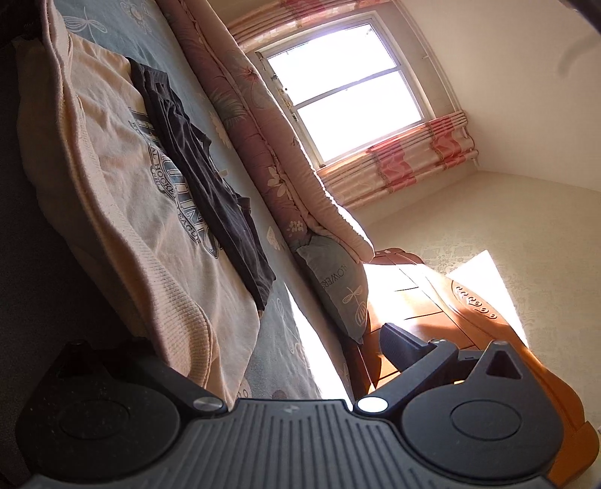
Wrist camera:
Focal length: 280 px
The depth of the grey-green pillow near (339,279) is 98.0 centimeters.
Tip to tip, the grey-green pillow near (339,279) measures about 40.7 centimeters.
